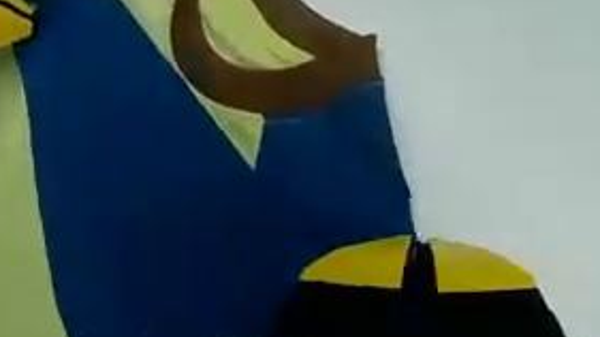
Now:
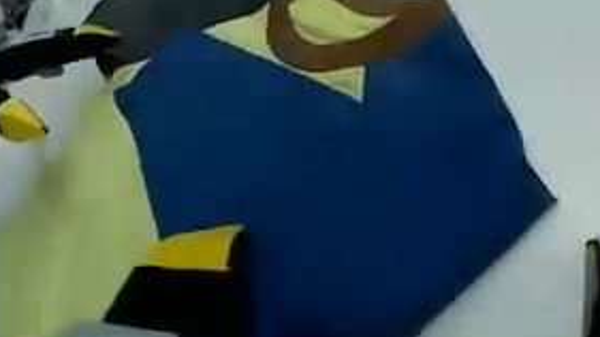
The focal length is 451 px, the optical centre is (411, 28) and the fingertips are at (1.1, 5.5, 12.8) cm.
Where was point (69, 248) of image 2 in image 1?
out of view
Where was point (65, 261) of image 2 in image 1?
out of view
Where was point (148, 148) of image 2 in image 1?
[39, 128]
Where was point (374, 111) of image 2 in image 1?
[266, 181]
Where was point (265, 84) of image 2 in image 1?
[160, 92]
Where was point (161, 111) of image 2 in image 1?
[57, 87]
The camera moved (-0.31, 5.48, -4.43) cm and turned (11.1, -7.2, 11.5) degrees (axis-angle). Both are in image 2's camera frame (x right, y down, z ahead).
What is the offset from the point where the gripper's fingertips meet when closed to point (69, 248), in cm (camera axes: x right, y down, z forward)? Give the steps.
Match in image 1: out of view, so can't triangulate
Depth by eye ≈ 20.3 cm
Right of the camera ≈ -22.3 cm
Down from the camera ≈ 14.3 cm
Offset = (right, down, depth) - fingertips = (-22.3, 14.3, 20.3) - (1.1, 5.5, 12.8) = (-23.4, 8.8, 7.5) cm
Between the fingers? no
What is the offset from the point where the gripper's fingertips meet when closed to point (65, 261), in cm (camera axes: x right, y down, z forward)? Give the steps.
Match in image 1: out of view, so can't triangulate
Depth by eye ≈ 19.6 cm
Right of the camera ≈ -22.3 cm
Down from the camera ≈ 15.0 cm
Offset = (right, down, depth) - fingertips = (-22.3, 15.0, 19.6) - (1.1, 5.5, 12.8) = (-23.4, 9.5, 6.8) cm
Between the fingers? no
